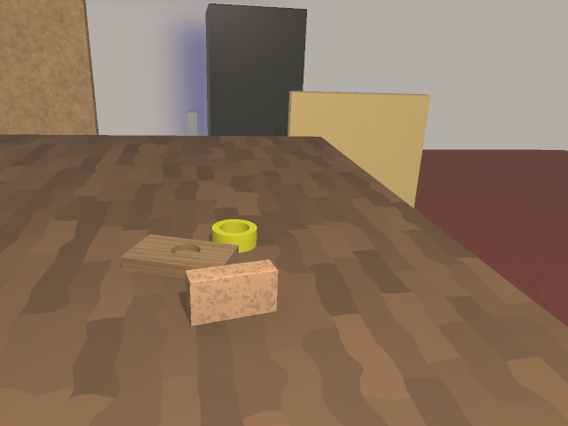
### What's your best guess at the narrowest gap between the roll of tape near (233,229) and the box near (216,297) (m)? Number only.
0.097

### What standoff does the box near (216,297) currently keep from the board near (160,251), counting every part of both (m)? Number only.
0.039

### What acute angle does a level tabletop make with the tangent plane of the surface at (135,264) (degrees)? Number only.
90

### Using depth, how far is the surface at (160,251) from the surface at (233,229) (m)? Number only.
0.096

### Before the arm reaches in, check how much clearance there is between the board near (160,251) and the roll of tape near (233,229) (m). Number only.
0.008

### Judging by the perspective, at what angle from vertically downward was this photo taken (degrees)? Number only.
70

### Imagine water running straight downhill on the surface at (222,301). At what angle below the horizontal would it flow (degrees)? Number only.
90

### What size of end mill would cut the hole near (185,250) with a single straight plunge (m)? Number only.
0.028

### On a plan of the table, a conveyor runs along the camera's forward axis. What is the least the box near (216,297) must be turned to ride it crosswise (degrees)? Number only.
21

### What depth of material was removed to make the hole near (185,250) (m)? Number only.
0.006

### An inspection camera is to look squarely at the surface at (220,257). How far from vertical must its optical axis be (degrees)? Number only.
0

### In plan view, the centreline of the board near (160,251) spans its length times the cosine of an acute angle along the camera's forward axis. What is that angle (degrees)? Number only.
79

